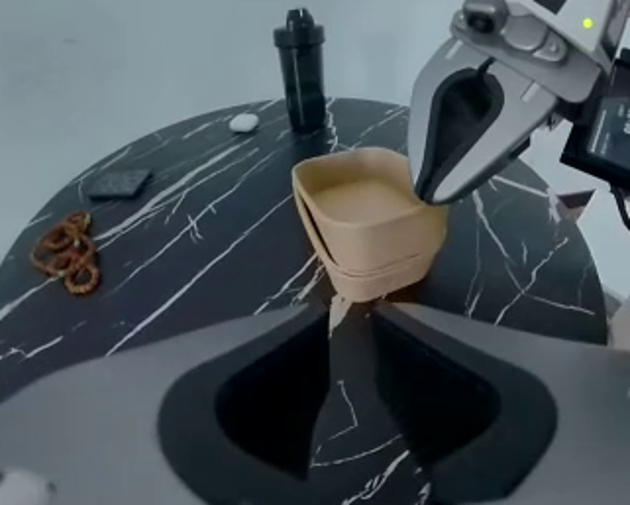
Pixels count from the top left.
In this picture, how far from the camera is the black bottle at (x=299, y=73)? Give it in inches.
roughly 17.0 inches
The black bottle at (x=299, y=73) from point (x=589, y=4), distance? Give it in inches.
roughly 17.2 inches
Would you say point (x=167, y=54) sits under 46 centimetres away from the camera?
no
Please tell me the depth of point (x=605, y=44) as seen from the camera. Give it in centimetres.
roughly 8.5 centimetres
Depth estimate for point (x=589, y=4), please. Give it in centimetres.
roughly 7.0 centimetres
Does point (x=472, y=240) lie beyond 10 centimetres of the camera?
yes
